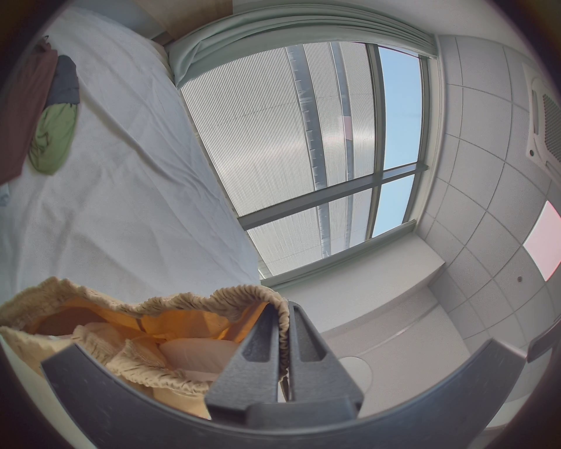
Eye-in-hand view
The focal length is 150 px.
Question: How far into the scene is the point at (168, 191), counting from the camera? Give it in m. Leave out the unit.
Answer: 0.470

Question: Could you figure out which of the point at (211, 153) and the point at (262, 191) is farther away?
Answer: point at (262, 191)

Question: distance the point at (211, 153) and the point at (262, 191)
Give it in m. Leave out the unit.
Answer: 0.569

Question: Work out how far the point at (366, 151) is from the point at (255, 183). Give it in m. Leave out the unit.
Answer: 1.225

Question: For this photo, is the point at (258, 116) or the point at (255, 183) closer to the camera?
Answer: point at (258, 116)

